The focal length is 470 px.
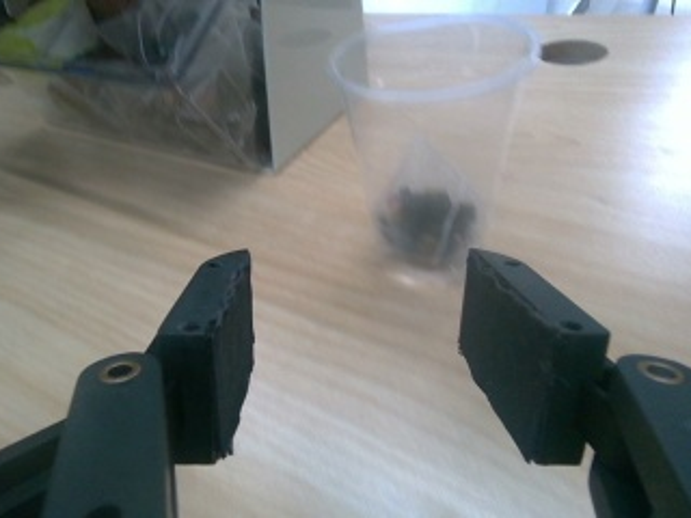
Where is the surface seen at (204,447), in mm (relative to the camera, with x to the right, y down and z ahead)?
(-22, 29, 71)

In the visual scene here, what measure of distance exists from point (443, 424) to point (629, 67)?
0.993ft

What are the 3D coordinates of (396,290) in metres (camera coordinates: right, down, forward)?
(0.022, 0.014, 0.208)

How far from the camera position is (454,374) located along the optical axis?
0.176 m

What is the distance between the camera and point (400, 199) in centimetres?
18.0

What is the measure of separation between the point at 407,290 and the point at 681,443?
0.153 m

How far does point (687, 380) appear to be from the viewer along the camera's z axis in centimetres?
6.6

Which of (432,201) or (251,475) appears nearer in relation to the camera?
(251,475)

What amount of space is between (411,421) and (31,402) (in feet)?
0.506

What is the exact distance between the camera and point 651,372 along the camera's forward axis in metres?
0.068

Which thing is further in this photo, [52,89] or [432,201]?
[52,89]

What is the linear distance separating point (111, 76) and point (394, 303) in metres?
0.185

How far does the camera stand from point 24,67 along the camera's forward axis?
275mm

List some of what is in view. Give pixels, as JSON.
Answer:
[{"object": "clear plastic cup", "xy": [435, 134]}]

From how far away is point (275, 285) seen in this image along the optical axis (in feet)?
0.721

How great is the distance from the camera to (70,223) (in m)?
0.279

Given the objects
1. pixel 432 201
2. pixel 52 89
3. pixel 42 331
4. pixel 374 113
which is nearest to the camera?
pixel 374 113

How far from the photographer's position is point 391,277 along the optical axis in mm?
214
